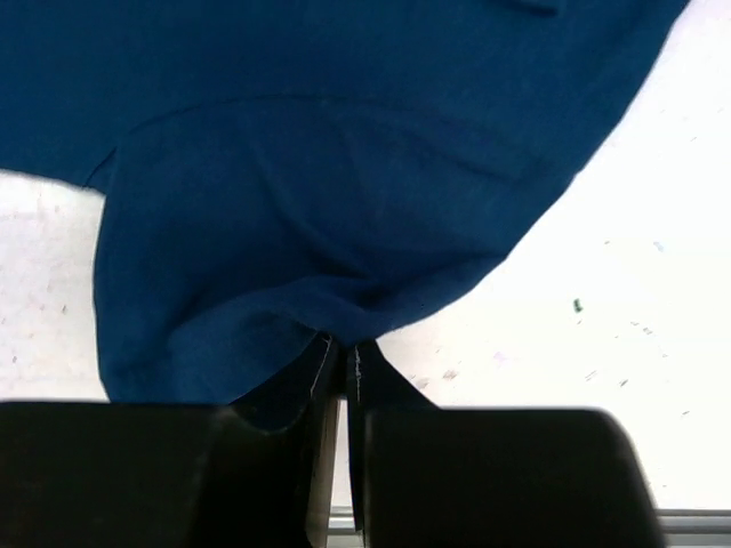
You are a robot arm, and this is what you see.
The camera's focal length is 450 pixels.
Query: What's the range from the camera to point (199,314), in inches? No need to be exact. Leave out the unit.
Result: 8
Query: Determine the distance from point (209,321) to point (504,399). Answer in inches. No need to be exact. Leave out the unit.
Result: 6
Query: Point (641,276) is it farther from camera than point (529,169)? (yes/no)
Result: Yes
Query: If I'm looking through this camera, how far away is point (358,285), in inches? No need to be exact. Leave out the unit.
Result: 8
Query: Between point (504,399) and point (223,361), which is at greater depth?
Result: point (504,399)
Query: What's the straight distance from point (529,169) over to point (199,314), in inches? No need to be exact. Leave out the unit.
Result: 6
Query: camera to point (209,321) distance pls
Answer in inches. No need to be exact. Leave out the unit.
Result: 8
